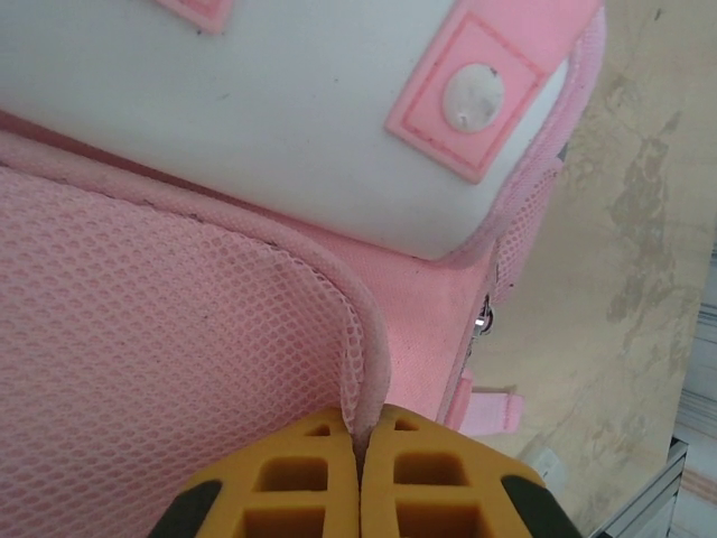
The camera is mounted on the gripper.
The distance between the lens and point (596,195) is 11.6 in.
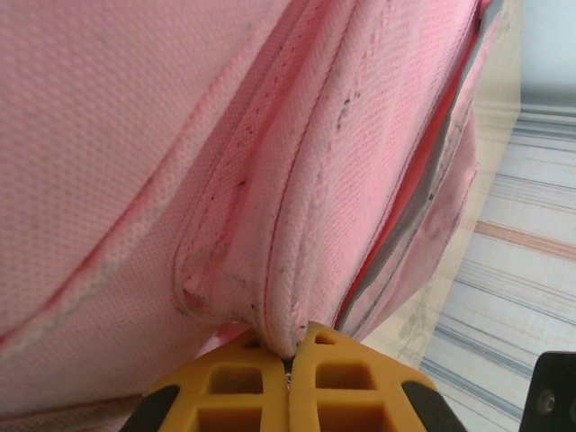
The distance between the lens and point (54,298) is 2.5 in.
